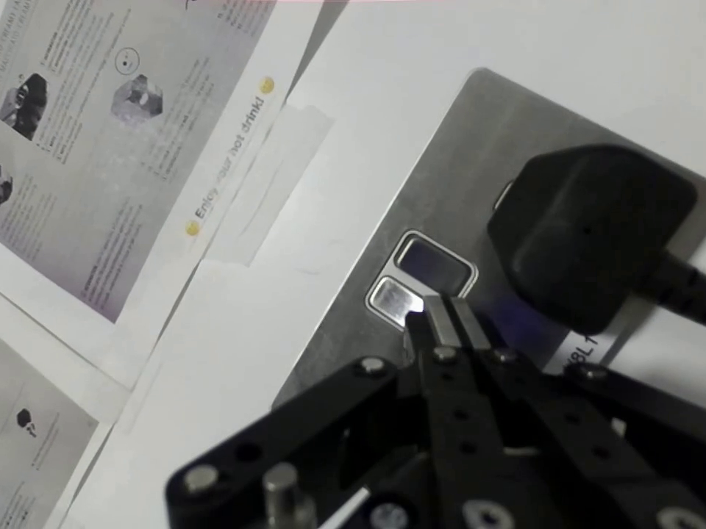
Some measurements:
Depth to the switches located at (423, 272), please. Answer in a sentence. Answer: The distance between the camera and the switches located at (423, 272) comes out to 179 mm.
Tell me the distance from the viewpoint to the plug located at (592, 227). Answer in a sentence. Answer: The plug located at (592, 227) is at a depth of 139 mm.
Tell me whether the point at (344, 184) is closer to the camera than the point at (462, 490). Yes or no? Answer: no
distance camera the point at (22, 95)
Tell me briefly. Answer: The point at (22, 95) sits 217 mm from the camera.
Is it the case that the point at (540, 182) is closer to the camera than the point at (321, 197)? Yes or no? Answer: yes
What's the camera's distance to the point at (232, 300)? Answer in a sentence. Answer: The photo places the point at (232, 300) at a depth of 198 mm.
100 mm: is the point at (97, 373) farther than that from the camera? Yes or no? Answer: yes
